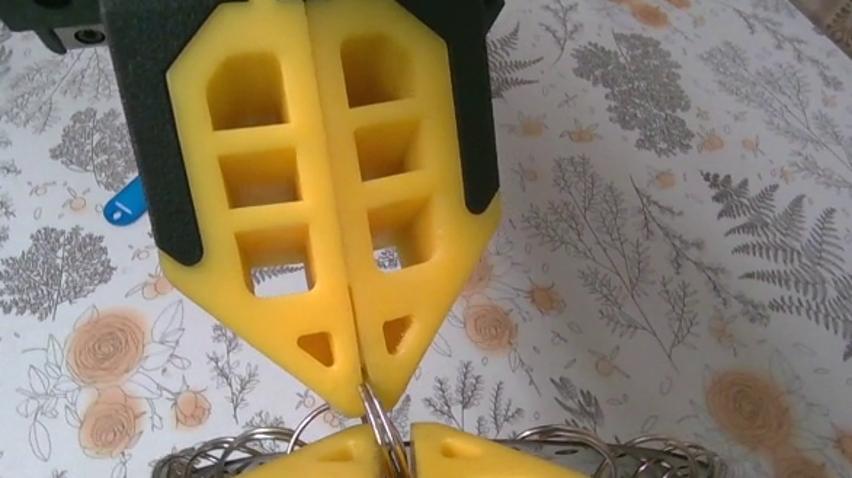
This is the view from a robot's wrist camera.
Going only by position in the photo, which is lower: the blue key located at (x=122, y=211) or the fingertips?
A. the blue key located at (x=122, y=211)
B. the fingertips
B.
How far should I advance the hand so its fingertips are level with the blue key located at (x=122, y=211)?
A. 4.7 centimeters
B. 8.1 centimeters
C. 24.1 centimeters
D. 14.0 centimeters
C.
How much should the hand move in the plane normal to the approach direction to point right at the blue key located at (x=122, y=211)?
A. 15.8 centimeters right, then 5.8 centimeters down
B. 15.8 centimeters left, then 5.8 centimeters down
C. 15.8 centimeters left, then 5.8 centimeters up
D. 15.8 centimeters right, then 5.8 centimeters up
B.
